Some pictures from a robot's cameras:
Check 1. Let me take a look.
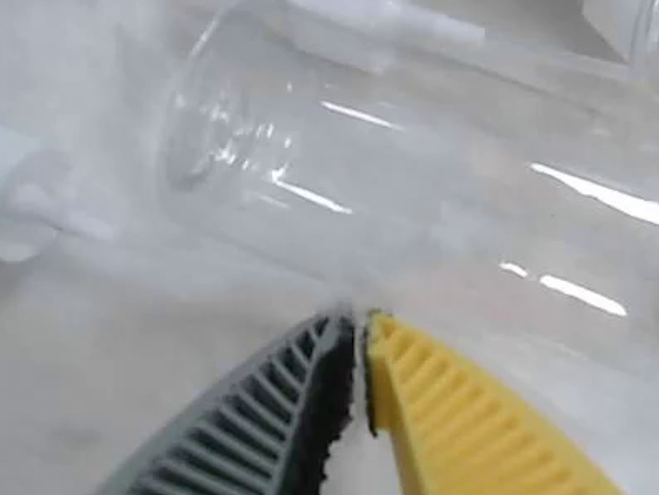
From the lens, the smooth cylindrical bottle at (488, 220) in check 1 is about 15 cm away.
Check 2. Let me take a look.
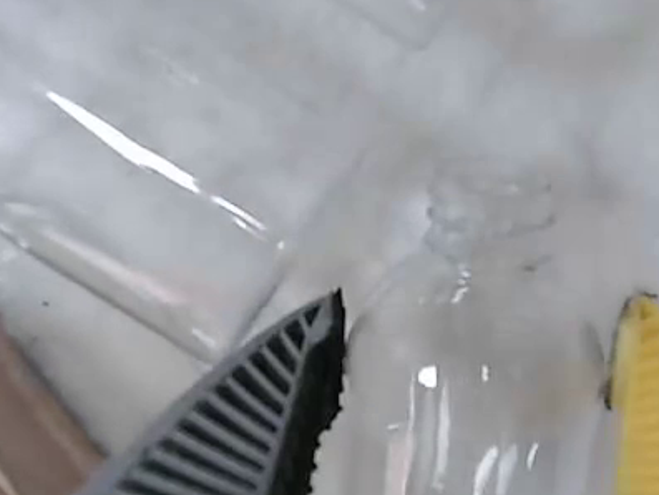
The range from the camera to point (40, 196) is 16 cm.
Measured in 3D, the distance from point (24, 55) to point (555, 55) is 10 cm.
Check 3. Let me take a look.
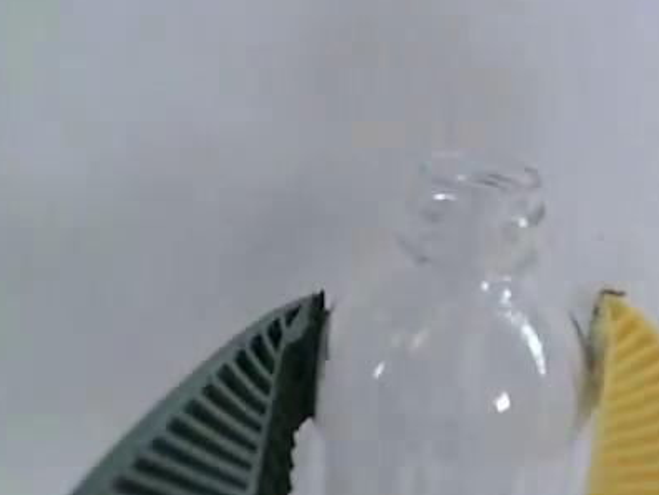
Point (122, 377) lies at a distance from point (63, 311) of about 3 cm.
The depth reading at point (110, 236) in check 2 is 16 cm.
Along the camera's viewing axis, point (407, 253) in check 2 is 15 cm out.
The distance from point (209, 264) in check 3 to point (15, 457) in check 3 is 7 cm.
